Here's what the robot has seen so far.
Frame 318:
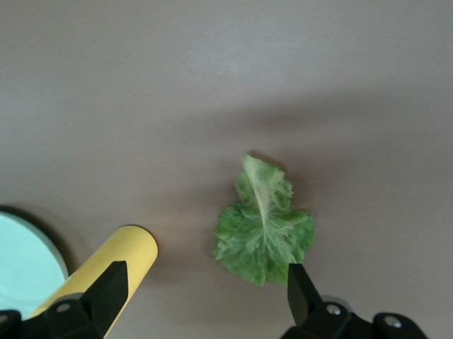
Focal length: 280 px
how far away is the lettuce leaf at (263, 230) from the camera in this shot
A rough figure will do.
0.31 meters
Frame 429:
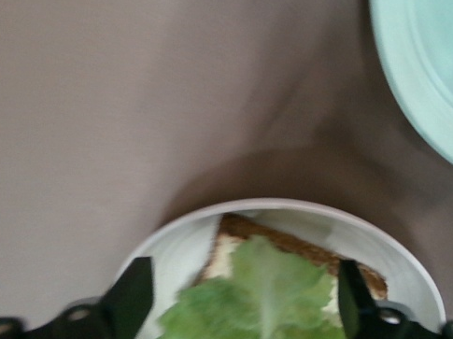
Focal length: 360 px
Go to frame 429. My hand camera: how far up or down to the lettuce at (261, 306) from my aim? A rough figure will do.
0.03 meters down
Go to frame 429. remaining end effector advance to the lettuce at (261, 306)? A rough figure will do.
0.02 meters
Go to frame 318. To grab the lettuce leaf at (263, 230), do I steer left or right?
right
